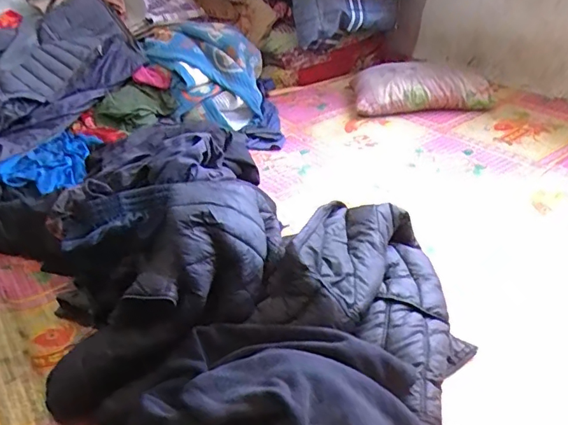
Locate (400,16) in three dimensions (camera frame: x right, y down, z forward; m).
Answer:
(0.484, -0.813, 2.050)

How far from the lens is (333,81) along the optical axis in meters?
1.995

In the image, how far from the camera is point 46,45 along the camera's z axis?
1940 millimetres

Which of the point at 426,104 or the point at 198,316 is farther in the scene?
the point at 426,104

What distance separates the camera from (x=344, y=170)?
1408 millimetres

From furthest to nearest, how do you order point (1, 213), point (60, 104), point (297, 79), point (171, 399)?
point (297, 79) > point (60, 104) > point (1, 213) > point (171, 399)

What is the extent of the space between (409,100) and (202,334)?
1285 millimetres

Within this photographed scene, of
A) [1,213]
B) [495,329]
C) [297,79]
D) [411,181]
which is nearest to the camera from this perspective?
[495,329]

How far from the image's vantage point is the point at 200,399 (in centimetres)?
57.6

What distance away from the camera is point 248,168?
50.32 inches

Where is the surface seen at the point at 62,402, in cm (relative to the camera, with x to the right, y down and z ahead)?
(-31.5, 27.0, 70.3)

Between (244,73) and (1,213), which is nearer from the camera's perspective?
(1,213)

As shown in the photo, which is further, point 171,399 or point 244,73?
point 244,73

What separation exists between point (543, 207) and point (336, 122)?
0.727 m

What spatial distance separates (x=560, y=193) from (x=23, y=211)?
129.1 cm

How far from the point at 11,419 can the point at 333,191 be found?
2.894 ft

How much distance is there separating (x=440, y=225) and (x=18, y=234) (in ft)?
3.213

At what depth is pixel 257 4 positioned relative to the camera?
1.938 m

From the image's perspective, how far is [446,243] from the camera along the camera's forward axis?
1076 mm

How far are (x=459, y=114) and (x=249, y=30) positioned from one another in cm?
99.6

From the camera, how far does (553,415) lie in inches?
28.42

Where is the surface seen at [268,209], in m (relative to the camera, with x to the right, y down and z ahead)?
(-0.028, -0.005, 0.893)

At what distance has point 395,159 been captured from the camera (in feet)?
4.753
